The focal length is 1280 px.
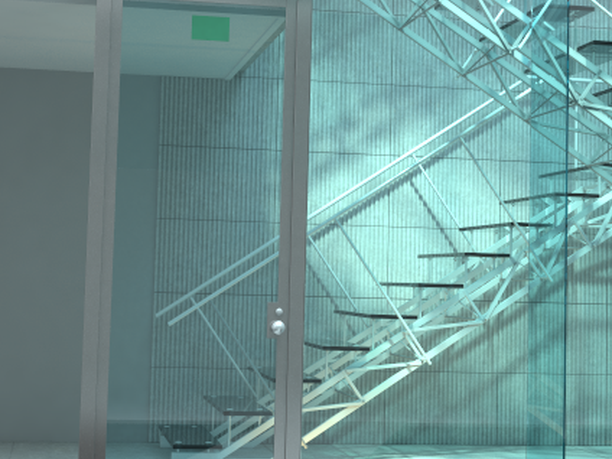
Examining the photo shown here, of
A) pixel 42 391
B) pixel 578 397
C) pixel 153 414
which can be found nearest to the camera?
pixel 153 414

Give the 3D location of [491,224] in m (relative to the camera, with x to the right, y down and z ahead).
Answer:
(0.76, -0.02, 5.29)

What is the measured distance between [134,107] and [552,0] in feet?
5.66

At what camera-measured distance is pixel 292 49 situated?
16.9 ft

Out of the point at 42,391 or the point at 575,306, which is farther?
the point at 42,391

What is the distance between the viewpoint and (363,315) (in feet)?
17.0

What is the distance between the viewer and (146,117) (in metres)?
5.03

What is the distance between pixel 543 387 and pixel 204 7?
2025 millimetres

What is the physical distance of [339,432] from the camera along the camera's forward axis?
16.8 feet

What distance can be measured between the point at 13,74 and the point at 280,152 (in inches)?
92.6

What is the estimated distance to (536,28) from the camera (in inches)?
209

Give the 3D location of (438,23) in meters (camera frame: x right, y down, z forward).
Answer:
(0.55, -0.85, 5.28)

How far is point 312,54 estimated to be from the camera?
517 cm

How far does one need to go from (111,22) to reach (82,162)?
79.6 inches

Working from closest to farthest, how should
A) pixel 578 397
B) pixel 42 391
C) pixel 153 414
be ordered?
1. pixel 153 414
2. pixel 578 397
3. pixel 42 391

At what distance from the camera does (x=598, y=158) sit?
5.39 meters

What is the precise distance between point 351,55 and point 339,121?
0.91 ft

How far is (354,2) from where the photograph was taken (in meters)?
5.21

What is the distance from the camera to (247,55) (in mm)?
5119

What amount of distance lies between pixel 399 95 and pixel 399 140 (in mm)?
184

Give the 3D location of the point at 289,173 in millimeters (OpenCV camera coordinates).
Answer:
(-67, -224, 5132)

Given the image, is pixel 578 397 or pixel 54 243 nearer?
pixel 578 397
